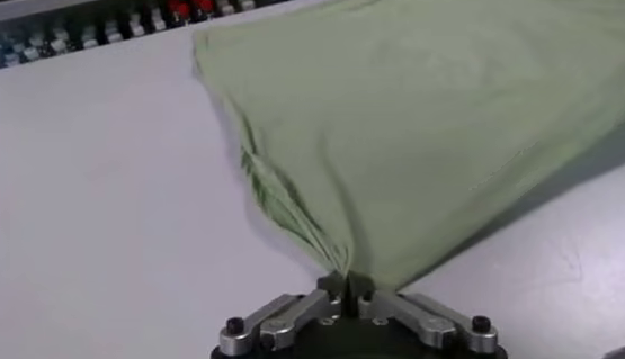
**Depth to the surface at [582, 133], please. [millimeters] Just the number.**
308

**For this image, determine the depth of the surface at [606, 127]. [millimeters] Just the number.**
312

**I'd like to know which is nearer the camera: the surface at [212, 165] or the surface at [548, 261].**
surface at [548, 261]

